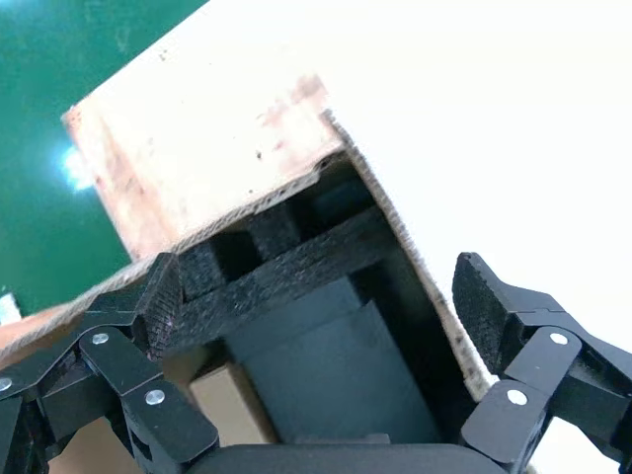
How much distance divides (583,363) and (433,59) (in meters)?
0.30

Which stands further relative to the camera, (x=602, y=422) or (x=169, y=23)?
(x=169, y=23)

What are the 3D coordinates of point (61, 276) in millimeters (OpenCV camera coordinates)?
(-261, 40, 420)

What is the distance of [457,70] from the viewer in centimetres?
34.9

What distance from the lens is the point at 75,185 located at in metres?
0.40

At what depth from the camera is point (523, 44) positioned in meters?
0.34

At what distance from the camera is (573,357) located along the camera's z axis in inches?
4.02

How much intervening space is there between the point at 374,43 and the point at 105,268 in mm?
323

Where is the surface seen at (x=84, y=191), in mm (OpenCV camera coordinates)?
(-225, -45, 401)

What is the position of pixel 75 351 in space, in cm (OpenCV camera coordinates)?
(-6.0, 2.9, 10.3)

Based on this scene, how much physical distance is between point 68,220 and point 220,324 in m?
0.22

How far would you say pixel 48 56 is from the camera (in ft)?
1.26

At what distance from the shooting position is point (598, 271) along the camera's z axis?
0.36 metres

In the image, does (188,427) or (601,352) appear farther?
(601,352)

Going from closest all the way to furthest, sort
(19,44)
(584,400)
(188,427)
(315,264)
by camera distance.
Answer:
(188,427)
(584,400)
(315,264)
(19,44)

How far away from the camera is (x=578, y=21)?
335mm

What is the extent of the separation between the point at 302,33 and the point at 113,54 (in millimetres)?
176

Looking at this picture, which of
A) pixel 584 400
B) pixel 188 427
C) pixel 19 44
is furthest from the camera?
pixel 19 44

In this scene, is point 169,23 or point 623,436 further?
point 169,23

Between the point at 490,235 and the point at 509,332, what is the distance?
0.852 ft

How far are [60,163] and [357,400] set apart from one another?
1.237 feet

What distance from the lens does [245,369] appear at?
45.7 cm

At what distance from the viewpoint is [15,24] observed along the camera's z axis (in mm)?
385
